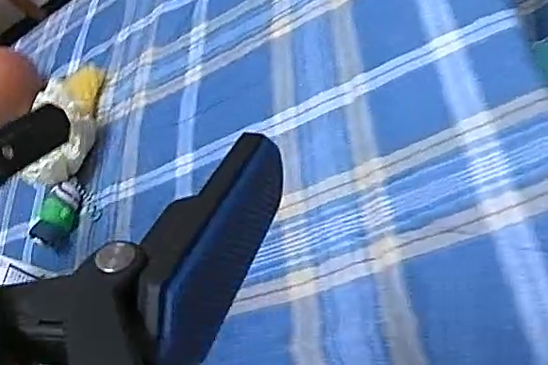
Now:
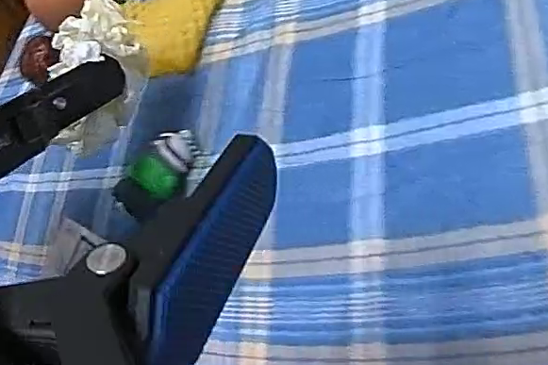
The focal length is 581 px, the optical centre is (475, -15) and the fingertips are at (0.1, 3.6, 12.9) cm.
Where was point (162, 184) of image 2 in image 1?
[65, 219]
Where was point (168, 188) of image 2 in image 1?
[69, 221]
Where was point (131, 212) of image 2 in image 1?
[50, 244]
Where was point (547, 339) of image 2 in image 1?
[281, 283]
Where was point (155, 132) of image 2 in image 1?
[55, 183]
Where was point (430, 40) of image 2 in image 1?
[226, 86]
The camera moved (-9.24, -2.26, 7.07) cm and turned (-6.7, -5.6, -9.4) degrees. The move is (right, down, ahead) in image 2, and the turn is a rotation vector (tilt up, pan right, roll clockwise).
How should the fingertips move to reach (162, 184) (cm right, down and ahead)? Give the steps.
Match in image 1: (65, 219)
Lens distortion: too large to triangulate
Depth ≈ 21.2 cm
Right of the camera ≈ -13.4 cm
Down from the camera ≈ 8.5 cm
From the fingertips = (right, down, depth) - fingertips = (-13.4, 8.5, 21.2) - (0.1, 3.6, 12.9) = (-13.5, 4.9, 8.3) cm
Between the fingers? no
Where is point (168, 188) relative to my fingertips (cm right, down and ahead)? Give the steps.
Match in image 1: (69, 221)
Lens distortion: too large to triangulate
Depth ≈ 21.3 cm
Right of the camera ≈ -13.2 cm
Down from the camera ≈ 8.7 cm
From the fingertips = (right, down, depth) - fingertips = (-13.2, 8.7, 21.3) - (0.1, 3.6, 12.9) = (-13.3, 5.1, 8.4) cm
Between the fingers? no
